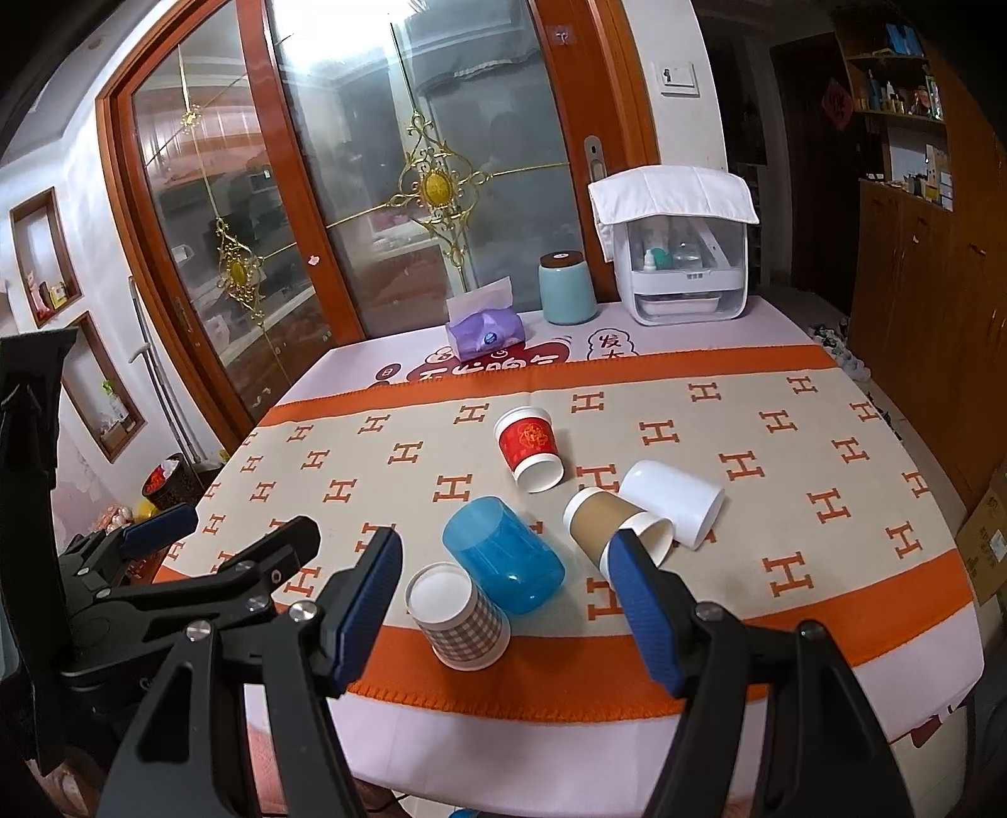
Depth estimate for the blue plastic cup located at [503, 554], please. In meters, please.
0.307 meters
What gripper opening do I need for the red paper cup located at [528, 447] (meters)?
0.059 meters
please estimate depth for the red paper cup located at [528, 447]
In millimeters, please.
405 millimeters
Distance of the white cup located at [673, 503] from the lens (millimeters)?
310 millimeters
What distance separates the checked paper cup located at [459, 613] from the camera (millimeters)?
243 millimeters
